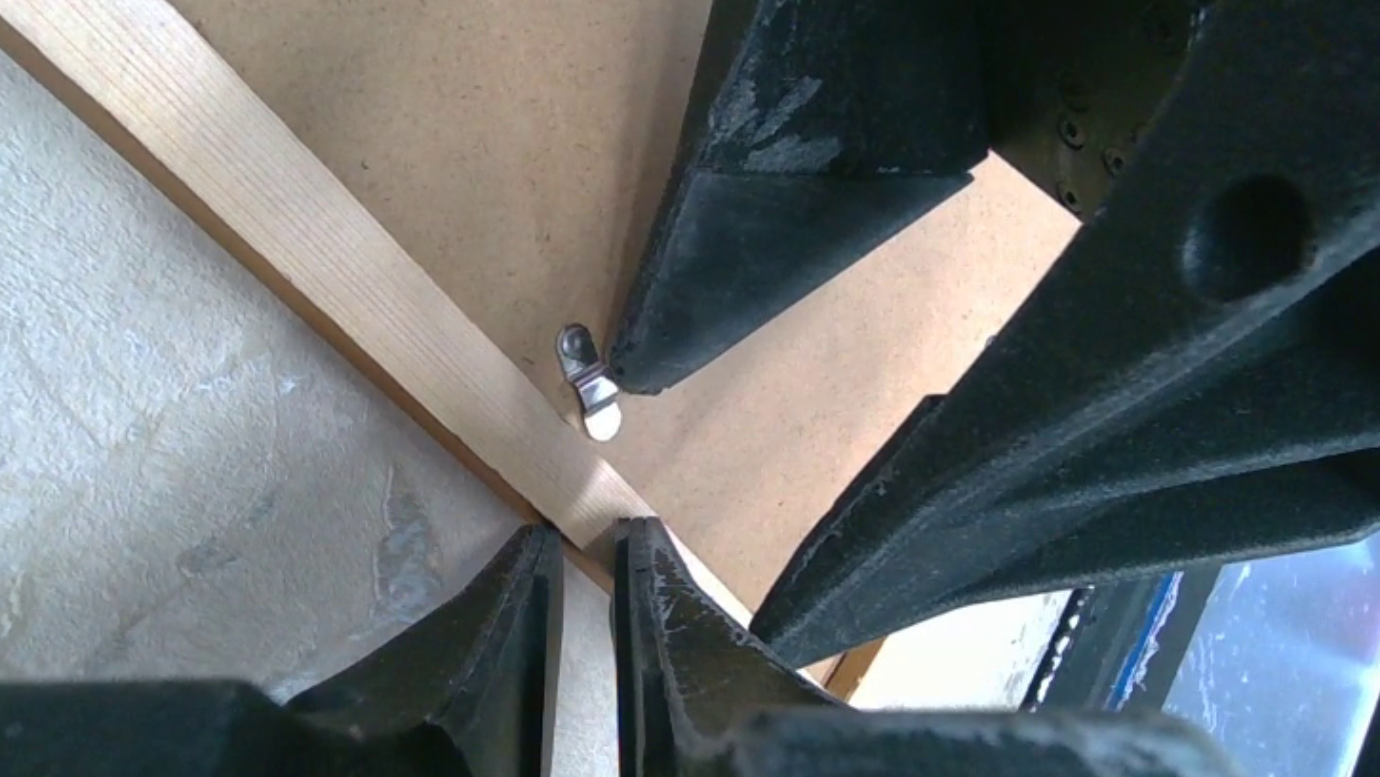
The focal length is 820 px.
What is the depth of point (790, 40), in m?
0.11
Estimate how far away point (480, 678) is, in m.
0.08
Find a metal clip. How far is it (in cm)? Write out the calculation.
Position in the image: (587, 379)
Endpoints: (570, 327), (613, 437)
Apparent size = sqrt((613 - 570)**2 + (437 - 327)**2) = 118 px
Physical size ~ 2.3 cm
Depth = focal length * physical size / apparent size = 820 * 2.3 / 118 = 16.0 cm
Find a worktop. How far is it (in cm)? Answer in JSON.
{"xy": [44, 414], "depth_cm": 10.9}
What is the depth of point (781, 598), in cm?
10.8
